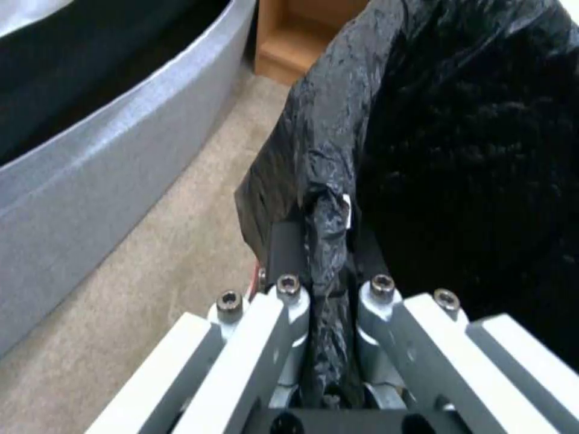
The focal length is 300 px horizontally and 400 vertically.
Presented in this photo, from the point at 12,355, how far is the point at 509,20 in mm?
602

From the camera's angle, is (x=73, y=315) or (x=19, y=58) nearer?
(x=19, y=58)

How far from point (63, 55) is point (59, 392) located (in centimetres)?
33.0

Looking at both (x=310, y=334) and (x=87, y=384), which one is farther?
(x=87, y=384)

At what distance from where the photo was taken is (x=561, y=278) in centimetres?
19.1

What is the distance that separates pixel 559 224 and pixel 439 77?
109mm

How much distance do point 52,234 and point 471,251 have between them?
483 mm

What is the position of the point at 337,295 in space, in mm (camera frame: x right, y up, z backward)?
(15, -19, -94)

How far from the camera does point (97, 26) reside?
37.4cm

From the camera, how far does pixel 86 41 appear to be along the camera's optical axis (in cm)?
36.6

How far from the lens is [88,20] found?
360 millimetres

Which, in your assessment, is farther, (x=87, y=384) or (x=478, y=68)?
(x=87, y=384)

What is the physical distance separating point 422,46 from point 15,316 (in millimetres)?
525

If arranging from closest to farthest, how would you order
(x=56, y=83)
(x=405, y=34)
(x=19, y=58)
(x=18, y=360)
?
(x=405, y=34) < (x=19, y=58) < (x=56, y=83) < (x=18, y=360)

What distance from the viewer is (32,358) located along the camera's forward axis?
0.406 m

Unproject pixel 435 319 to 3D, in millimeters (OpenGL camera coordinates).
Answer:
(37, -20, -75)

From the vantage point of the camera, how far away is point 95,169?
40.5 cm

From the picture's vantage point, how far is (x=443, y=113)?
0.183 meters

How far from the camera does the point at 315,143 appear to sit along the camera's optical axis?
11.0cm

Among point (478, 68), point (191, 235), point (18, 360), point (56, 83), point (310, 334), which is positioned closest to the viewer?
point (310, 334)

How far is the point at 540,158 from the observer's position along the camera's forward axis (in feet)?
0.590

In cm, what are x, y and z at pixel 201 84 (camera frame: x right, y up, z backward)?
(-17.2, 19.3, -57.0)

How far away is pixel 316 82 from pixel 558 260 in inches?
7.56
